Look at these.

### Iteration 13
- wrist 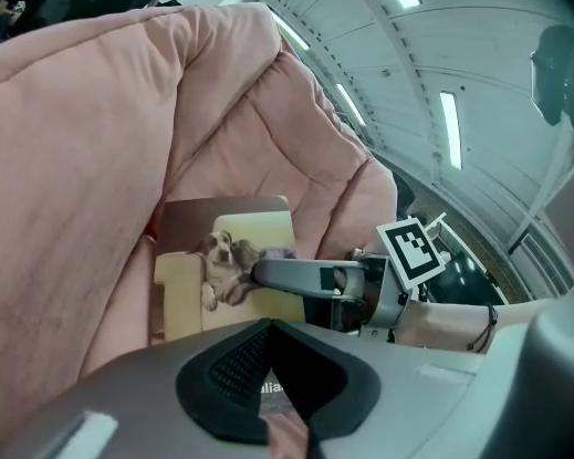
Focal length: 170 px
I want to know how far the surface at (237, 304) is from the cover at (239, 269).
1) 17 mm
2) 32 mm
2
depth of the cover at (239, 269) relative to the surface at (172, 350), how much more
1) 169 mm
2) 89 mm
2

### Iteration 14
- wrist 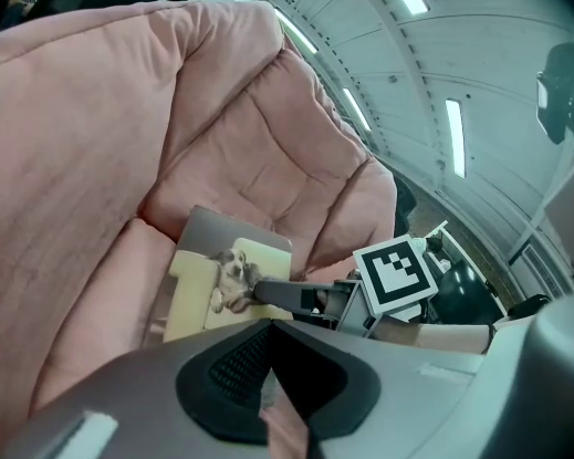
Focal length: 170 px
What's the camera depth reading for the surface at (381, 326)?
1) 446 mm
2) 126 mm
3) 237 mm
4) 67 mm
2
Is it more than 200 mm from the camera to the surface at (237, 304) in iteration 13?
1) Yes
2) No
2
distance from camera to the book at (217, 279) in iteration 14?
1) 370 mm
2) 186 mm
2
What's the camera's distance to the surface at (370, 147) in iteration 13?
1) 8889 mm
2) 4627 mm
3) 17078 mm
2
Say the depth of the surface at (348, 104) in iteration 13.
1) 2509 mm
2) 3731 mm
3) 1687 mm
2
